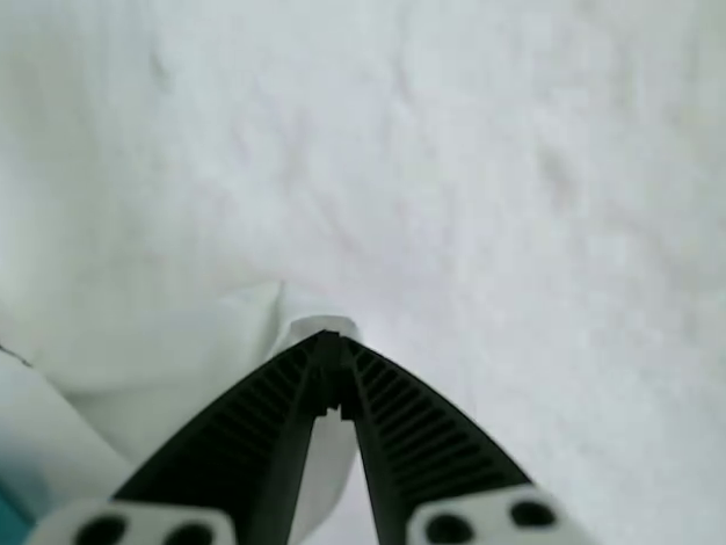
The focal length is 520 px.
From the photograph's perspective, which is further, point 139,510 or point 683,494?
point 683,494

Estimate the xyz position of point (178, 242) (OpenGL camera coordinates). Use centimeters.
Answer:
(-4.9, 0.8, -13.8)

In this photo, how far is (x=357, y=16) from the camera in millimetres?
128

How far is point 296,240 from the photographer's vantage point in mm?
134

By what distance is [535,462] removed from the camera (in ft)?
0.428

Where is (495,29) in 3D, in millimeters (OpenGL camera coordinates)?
(31, 58, -125)

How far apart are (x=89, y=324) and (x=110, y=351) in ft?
0.038

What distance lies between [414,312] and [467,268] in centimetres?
1.7

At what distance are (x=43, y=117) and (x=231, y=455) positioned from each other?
4.27 inches

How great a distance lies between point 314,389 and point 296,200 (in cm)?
4.8

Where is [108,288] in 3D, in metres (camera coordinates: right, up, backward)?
(-0.068, -0.004, -0.141)

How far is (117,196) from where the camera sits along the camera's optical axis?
139 mm

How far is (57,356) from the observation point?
0.453ft

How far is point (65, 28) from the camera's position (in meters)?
0.138

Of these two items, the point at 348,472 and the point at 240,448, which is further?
the point at 348,472

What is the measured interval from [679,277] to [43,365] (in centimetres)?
15.9

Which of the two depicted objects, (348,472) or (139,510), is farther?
(348,472)

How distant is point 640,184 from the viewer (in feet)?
0.403

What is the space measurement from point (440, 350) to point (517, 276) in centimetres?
2.6

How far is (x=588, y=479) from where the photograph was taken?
0.129 meters

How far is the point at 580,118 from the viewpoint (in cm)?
12.4
